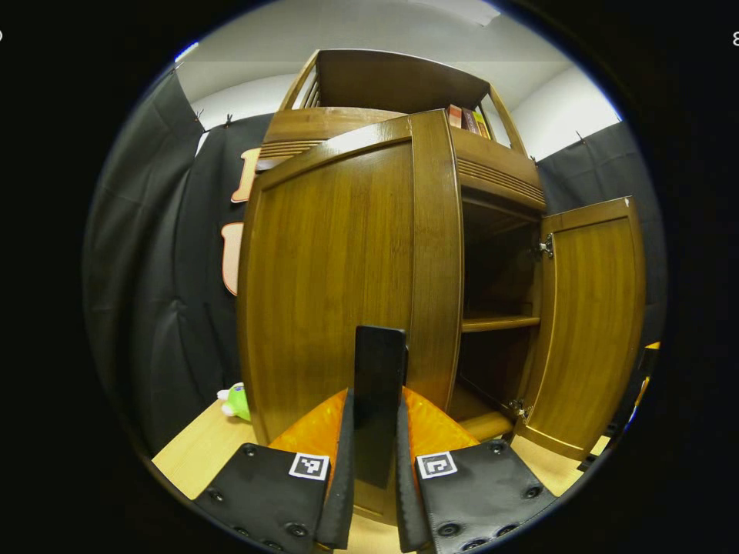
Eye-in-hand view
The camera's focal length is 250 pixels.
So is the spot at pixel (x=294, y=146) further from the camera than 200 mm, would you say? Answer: Yes.
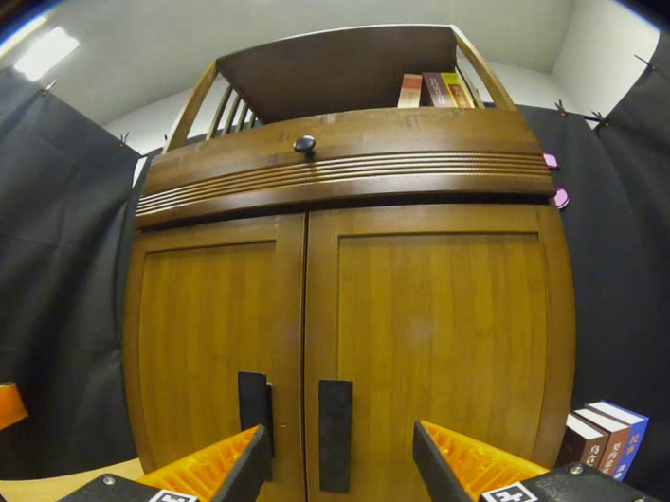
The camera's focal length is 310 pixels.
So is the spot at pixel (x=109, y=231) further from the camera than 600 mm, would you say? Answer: Yes.
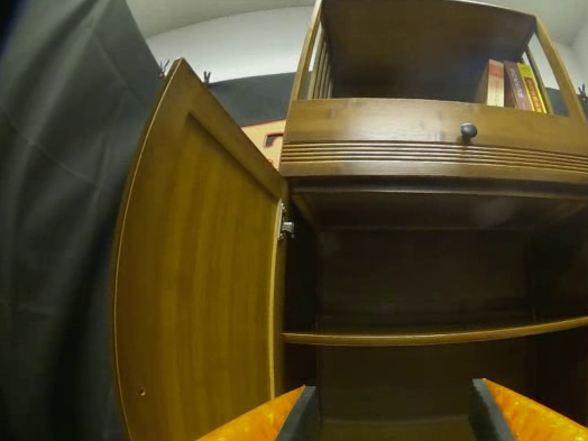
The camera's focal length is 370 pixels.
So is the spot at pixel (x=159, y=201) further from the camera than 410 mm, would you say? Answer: No.
